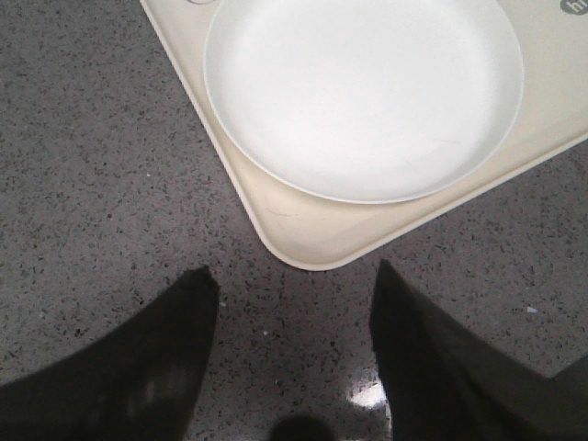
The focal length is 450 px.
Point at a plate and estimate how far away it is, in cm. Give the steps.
Position in the image: (377, 101)
Endpoints: (210, 101), (520, 101)
Apparent size = 520 - 210 = 310 px
True size ≈ 17.6 cm
Depth = focal length × true size / apparent size = 450 × 17.6 / 310 = 25.5 cm
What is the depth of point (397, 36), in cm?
29.2
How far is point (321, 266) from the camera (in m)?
0.232
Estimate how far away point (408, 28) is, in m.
0.294
